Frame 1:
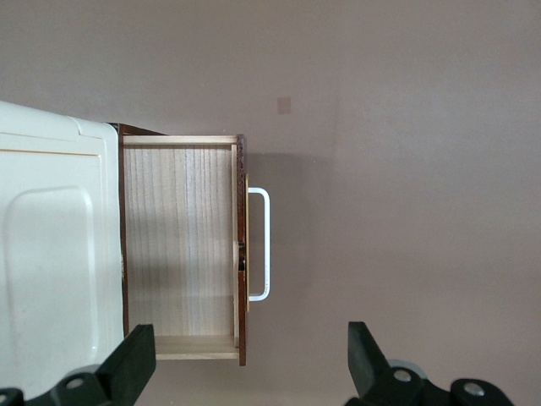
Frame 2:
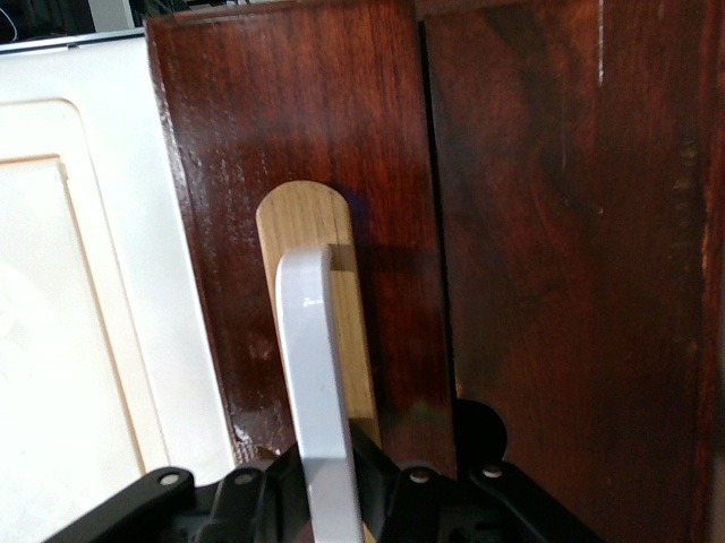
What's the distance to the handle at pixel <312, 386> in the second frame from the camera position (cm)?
12.1
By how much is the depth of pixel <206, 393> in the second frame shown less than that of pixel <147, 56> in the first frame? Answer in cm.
39.7
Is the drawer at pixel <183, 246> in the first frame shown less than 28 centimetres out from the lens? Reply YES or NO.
NO.
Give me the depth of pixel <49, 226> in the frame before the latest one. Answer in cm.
29.0
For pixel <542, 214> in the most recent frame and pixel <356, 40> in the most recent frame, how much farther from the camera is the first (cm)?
2.4
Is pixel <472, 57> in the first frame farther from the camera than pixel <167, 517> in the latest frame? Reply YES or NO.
YES.
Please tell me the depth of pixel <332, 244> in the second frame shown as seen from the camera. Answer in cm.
14.7
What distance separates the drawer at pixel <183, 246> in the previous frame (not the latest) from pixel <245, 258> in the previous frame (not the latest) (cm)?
9.6
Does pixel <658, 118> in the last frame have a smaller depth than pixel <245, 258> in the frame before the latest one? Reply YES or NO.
YES.
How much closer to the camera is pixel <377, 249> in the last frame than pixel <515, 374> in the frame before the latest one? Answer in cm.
50.8
